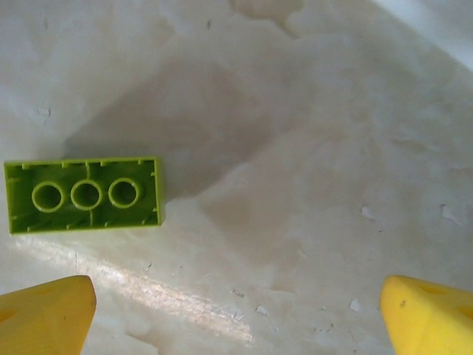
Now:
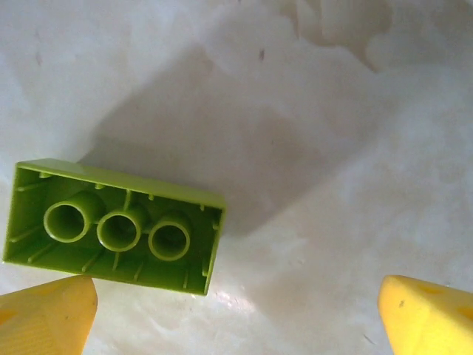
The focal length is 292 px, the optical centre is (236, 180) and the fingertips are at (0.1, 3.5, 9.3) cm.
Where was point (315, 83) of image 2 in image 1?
[249, 46]
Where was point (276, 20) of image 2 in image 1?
[218, 0]
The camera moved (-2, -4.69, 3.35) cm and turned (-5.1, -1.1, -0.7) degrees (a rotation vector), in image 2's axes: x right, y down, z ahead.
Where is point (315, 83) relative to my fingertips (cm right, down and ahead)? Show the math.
Same point in image 1: (249, 46)
Lens distortion: small
With the camera's turn undone = (249, 46) rotated by (5.1, 1.1, 0.7) degrees = (257, 13)
Disparity in y = 13 - 83 = -70 px
Pixels from centre = 13 - 180 = -167 px
Depth = (focal length · move down - pixels from centre · move ahead) / disparity = (292 · (-4.69) - (-167) · 3.35) / (-70) = (-1369.48 - (-559.45)) / (-70) = -810.03 / (-70) = 11.6 cm
Right of the camera = (x - centre x) · depth / focal length = (315 - 236) · 11.6 / 292 = 3.1 cm
Down from the camera = (y - centre y) · depth / focal length = (83 - 180) · 11.6 / 292 = -3.9 cm
Offset = (right, down, depth) - fingertips = (3.1, -3.9, 11.6) - (0.1, 3.5, 9.3) = (3.0, -7.4, 2.3) cm
Between the fingers? no
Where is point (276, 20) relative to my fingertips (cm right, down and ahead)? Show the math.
Same point in image 1: (218, 0)
Lens distortion: small
With the camera's turn undone = (218, 0) rotated by (5.1, 1.1, 0.7) degrees = (225, -38)
Disparity in y = -38 - 20 = -58 px
Pixels from centre = -38 - 180 = -218 px
Depth = (focal length · move down - pixels from centre · move ahead) / disparity = (292 · (-4.69) - (-218) · 3.35) / (-58) = (-1369.48 - (-730.3)) / (-58) = -639.18 / (-58) = 11.0 cm
Right of the camera = (x - centre x) · depth / focal length = (276 - 236) · 11.0 / 292 = 1.5 cm
Down from the camera = (y - centre y) · depth / focal length = (20 - 180) · 11.0 / 292 = -6.0 cm
Offset = (right, down, depth) - fingertips = (1.5, -6.0, 11.0) - (0.1, 3.5, 9.3) = (1.4, -9.5, 1.7) cm
Between the fingers? no
